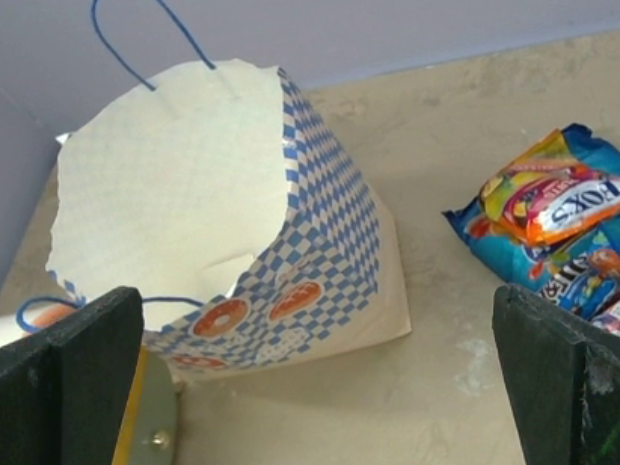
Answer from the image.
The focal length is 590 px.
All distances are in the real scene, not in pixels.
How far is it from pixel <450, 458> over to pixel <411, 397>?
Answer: Roughly 7.1 centimetres.
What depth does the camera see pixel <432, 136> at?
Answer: Roughly 76.3 centimetres.
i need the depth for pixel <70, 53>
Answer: Roughly 94.5 centimetres.
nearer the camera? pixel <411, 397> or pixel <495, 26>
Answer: Pixel <411, 397>.
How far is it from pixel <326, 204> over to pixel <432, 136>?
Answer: Roughly 33.1 centimetres.
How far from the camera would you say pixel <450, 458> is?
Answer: Roughly 56.0 centimetres.
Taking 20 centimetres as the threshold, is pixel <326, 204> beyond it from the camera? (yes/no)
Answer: Yes.
